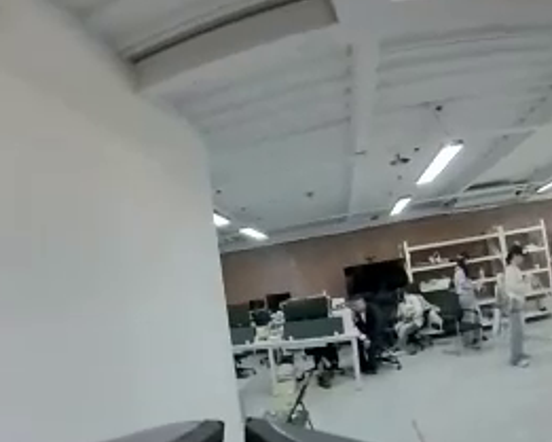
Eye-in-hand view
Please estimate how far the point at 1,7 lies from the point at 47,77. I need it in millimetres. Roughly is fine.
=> 324 mm.
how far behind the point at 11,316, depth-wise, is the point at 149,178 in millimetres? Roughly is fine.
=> 954 mm.
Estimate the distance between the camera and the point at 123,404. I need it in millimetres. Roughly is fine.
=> 1046 mm.
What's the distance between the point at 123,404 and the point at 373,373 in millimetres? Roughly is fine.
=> 4391 mm.
